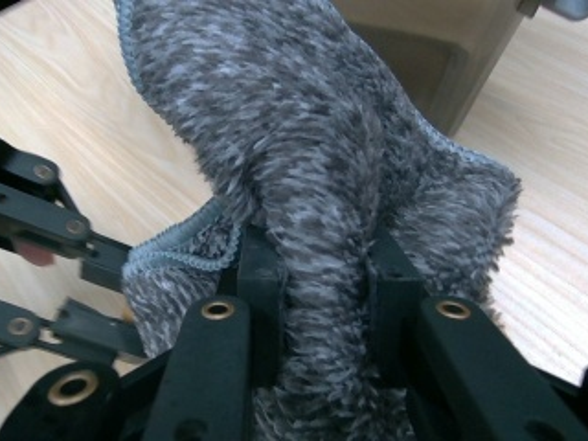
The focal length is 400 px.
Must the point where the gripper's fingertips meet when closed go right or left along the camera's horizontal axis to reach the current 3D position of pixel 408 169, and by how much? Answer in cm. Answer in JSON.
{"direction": "right", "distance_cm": 3.0}

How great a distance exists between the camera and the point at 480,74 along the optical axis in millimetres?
217

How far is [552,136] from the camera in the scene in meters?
0.280

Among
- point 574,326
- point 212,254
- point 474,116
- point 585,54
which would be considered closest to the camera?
point 212,254

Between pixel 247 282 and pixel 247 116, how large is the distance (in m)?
0.035

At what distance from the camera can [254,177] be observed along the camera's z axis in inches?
3.41

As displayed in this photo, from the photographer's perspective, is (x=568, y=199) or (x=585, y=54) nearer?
(x=568, y=199)

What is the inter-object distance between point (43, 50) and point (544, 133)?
0.428 metres

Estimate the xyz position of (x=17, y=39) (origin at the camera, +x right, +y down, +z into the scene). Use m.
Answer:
(-0.270, -0.176, 0.374)

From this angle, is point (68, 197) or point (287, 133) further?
point (68, 197)

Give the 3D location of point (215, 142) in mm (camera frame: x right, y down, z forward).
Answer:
(-17, -17, 87)

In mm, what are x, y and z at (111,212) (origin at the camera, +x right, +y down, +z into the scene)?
(-125, -6, 267)

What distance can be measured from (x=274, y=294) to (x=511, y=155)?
0.254m

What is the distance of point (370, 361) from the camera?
0.271 ft

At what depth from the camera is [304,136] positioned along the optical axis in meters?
0.084

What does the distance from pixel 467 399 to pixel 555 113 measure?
30.4 cm

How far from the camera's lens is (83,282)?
0.796 ft

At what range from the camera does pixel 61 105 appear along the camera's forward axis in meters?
0.323

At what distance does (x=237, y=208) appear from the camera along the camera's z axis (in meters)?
0.091

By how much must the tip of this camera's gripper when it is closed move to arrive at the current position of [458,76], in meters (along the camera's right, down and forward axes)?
(0.084, -0.084, 0.105)

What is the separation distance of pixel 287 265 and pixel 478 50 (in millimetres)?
179

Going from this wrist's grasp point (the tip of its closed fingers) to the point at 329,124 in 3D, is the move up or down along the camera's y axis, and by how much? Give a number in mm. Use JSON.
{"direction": "up", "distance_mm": 27}

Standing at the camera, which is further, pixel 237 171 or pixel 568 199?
pixel 568 199

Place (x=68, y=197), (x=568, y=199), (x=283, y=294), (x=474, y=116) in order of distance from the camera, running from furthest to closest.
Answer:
1. (x=474, y=116)
2. (x=568, y=199)
3. (x=68, y=197)
4. (x=283, y=294)

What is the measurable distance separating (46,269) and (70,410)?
234 mm

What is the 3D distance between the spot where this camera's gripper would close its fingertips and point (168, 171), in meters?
0.198

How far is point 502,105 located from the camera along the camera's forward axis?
0.296 meters
